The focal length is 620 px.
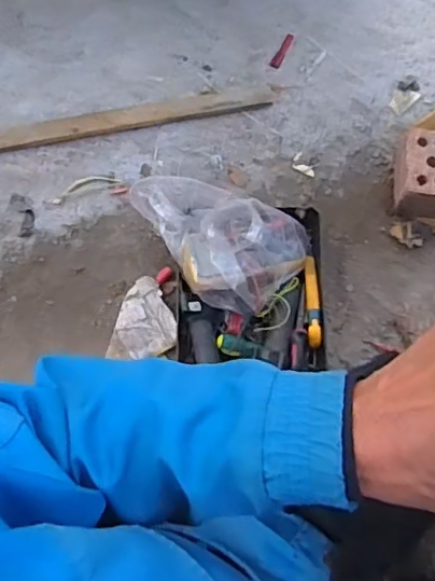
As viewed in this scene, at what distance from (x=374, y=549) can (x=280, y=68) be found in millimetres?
780

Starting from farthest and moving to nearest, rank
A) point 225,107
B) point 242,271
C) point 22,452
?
point 225,107 > point 242,271 > point 22,452

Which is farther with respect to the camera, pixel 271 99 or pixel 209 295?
pixel 271 99

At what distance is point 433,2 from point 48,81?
28.54 inches

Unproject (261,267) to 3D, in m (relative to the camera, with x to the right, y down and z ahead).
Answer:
(0.060, -0.033, 0.855)

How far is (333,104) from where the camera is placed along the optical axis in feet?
3.480

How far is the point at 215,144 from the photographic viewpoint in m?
1.031

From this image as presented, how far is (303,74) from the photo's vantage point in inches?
42.02

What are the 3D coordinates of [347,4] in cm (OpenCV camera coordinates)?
(24.1, -53.0, 110.2)

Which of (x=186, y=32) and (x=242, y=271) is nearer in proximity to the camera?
(x=242, y=271)

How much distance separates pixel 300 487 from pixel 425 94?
3.043 ft

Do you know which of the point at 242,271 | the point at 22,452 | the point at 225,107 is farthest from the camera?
the point at 225,107

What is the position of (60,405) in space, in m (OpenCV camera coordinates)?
(-0.094, 0.068, 0.377)

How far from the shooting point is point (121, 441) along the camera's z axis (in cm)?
36.3

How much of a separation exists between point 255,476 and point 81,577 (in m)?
0.106

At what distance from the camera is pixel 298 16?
1.088 metres

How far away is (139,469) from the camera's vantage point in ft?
1.155

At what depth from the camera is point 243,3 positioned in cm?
110.2

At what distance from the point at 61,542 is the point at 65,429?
0.375 ft

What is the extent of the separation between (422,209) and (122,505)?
2.604 feet

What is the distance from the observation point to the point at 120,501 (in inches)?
13.98

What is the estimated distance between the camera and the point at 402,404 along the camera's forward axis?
0.303m

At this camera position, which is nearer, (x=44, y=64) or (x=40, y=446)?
(x=40, y=446)
